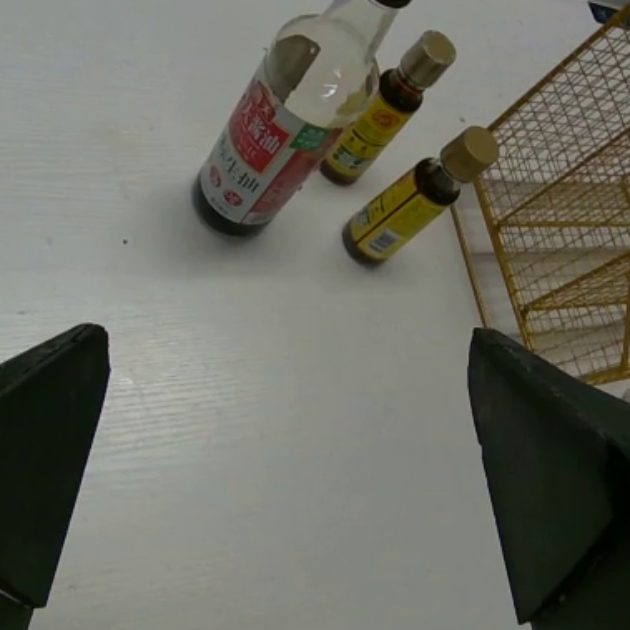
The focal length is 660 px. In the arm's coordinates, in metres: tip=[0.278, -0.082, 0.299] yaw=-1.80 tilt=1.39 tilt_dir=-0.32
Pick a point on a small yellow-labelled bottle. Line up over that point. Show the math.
Small yellow-labelled bottle: at (393, 218)
Going straight down, the gripper lands at: (91, 499)
Offset right in the image ≈ 0.170 m
Offset up in the image ≈ 0.195 m
Image right, in the arm's axes = (cos(yaw), sin(yaw)) = (cos(-1.80), sin(-1.80)) = (-0.227, -0.974)
Image up, in the arm's axes = (-sin(yaw), cos(yaw)) = (0.974, -0.227)
Move = offset right × image right + offset up × image up = 0.170 × (-0.227, -0.974) + 0.195 × (0.974, -0.227) = (0.151, -0.210) m
Target = tip + move = (0.278, -0.082) + (0.151, -0.210) = (0.429, -0.292) m
Distance to move = √(0.151² + (-0.210)²) = 0.259 m
Lined up to begin with (within 0.02 m)? 0.259 ≥ 0.02, so no
